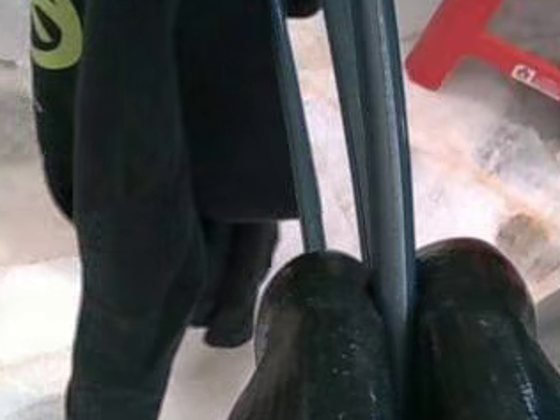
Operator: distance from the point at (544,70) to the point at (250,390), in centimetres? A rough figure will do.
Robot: 90 centimetres
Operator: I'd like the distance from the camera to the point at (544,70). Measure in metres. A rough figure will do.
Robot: 0.88 metres
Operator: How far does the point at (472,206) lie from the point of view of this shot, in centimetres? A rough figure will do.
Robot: 94 centimetres
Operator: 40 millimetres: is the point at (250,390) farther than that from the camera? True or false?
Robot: True
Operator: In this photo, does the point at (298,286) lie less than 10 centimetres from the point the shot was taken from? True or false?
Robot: True
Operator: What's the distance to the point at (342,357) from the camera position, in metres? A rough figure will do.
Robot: 0.07 metres
